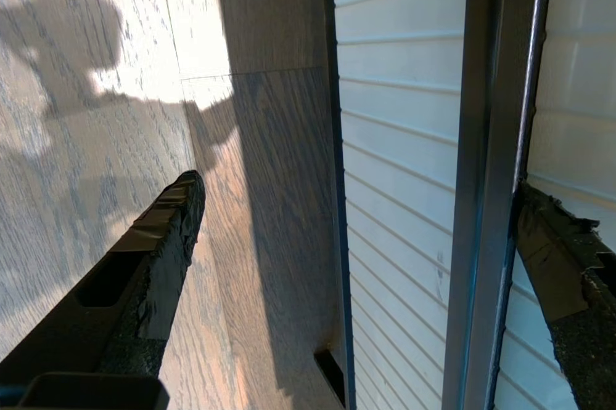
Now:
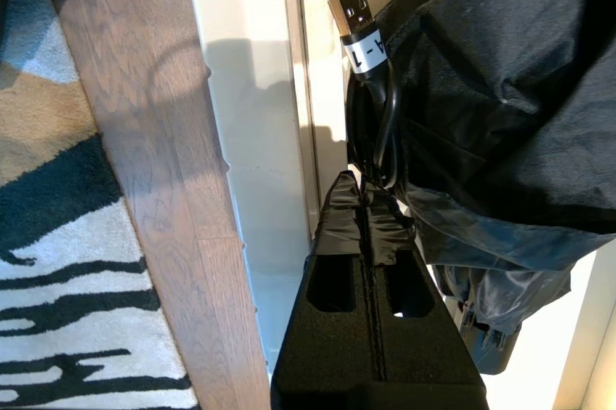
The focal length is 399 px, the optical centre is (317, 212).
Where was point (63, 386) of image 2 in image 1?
out of view
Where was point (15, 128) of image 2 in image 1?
out of view
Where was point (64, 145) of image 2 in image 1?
out of view
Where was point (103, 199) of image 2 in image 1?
out of view
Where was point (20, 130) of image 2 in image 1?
out of view
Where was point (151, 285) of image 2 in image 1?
out of view
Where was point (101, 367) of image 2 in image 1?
out of view
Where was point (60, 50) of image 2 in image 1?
out of view
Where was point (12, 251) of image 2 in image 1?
out of view
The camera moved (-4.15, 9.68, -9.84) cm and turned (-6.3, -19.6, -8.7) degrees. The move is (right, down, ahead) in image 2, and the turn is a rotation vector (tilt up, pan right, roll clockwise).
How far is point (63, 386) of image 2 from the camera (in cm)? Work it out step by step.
In image 1: out of view, so can't triangulate
Estimated depth: about 68.8 cm
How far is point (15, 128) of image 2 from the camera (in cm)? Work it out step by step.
In image 1: out of view, so can't triangulate
Estimated depth: about 48.7 cm
